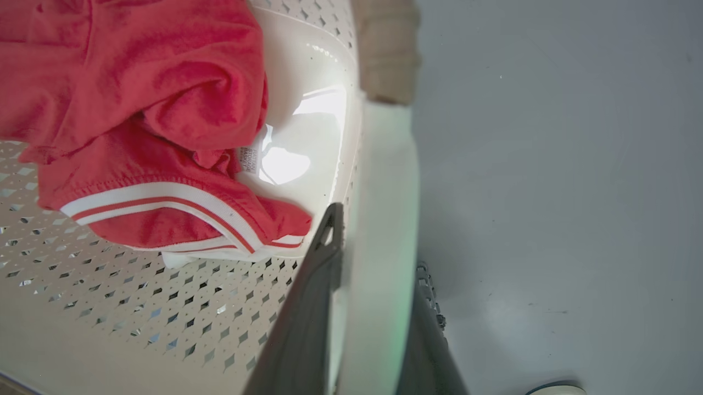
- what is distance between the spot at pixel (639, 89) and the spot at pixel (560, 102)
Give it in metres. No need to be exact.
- 0.11 m
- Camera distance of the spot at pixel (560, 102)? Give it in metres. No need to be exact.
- 0.38 m or so.
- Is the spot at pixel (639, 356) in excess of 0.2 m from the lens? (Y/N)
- Y
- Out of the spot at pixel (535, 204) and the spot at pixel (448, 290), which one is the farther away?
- Looks like the spot at pixel (448, 290).
